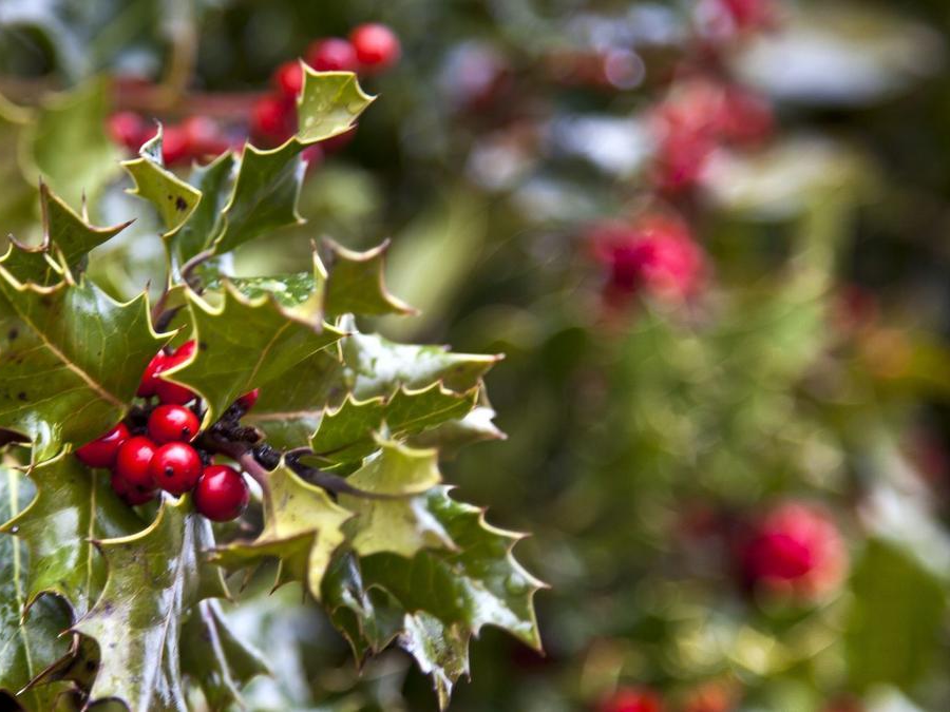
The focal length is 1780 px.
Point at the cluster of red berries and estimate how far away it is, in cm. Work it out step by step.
Location: (168, 448)
Edges: (137, 391), (225, 521)
Size in pixels = √((225 − 137)² + (521 − 391)²) = 157 px
Real size ≈ 2.4 cm
Distance = focal length × real size / size in pixels = 1780 × 2.4 / 157 = 27.2 cm
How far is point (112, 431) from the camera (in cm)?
27.7
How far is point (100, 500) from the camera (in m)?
0.276
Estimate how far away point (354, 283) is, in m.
0.264
